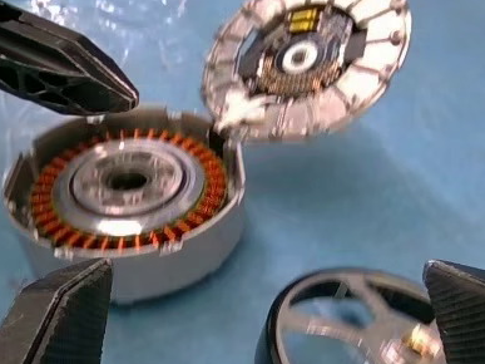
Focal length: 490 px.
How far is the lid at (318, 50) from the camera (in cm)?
21.2
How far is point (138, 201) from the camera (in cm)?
18.8
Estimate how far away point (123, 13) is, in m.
0.415
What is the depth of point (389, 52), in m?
0.194
